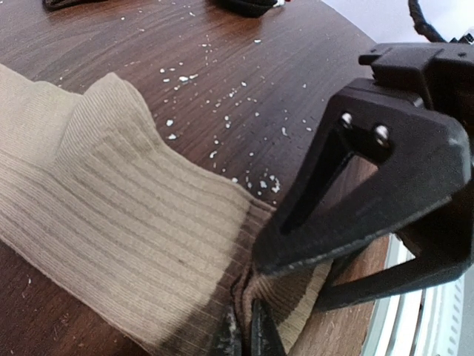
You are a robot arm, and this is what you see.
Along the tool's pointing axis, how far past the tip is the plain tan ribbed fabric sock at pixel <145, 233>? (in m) approximately 0.016 m
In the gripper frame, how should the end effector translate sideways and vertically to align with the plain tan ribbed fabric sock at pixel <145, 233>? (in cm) left: 4.2 cm / up: 2.7 cm
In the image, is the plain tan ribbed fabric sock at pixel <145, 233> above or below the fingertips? above
